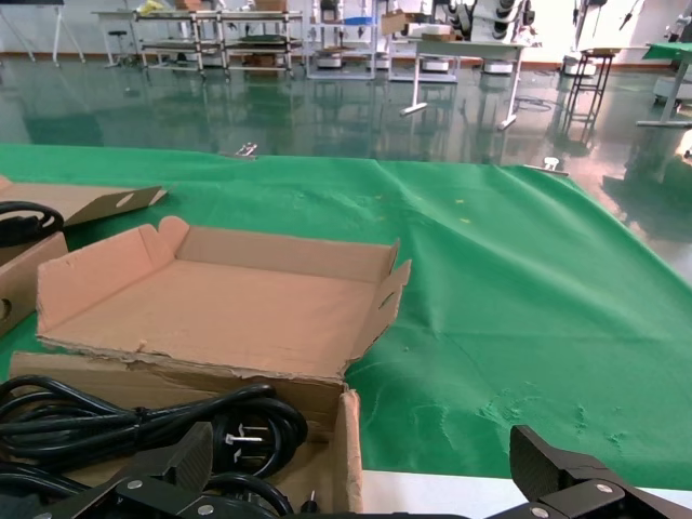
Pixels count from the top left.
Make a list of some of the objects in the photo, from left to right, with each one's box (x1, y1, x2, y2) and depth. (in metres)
- green cloth: [0, 146, 692, 489], 0.391 m
- open cardboard box: [0, 176, 165, 336], 0.444 m
- black power cable: [0, 201, 64, 248], 0.384 m
- black power cable: [0, 375, 307, 478], 0.248 m
- white table: [0, 3, 85, 66], 5.324 m
- open cardboard box: [12, 217, 410, 511], 0.345 m
- open cardboard box: [381, 9, 415, 36], 3.205 m
- metal shelf rack: [388, 36, 461, 84], 4.669 m
- white table: [400, 40, 525, 130], 2.725 m
- black stool: [568, 49, 620, 119], 4.163 m

